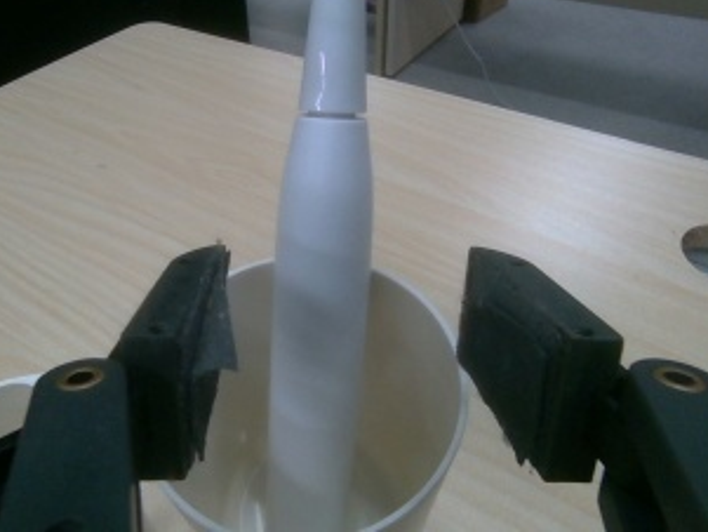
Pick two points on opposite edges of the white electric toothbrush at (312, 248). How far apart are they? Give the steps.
True span: about 2.2 cm
Endpoints: (278, 247), (370, 252)
Apparent span = sqrt((370 - 278)^2 + (252 - 247)^2) = 92 px
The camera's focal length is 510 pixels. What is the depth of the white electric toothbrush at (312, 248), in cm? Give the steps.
Distance = focal length * true span / apparent span = 510 * 2.2 / 92 = 12.2 cm
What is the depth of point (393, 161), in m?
0.337
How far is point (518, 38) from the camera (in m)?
1.979
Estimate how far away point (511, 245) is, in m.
0.276
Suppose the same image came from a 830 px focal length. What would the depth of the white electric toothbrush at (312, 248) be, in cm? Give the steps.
Distance = focal length * true span / apparent span = 830 * 2.2 / 92 = 19.8 cm
